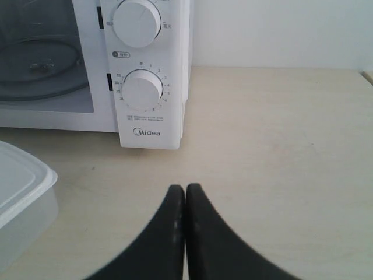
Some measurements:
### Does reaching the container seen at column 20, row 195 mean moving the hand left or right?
From what I can see, left.

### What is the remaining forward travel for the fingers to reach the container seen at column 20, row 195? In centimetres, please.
About 13.2 centimetres.

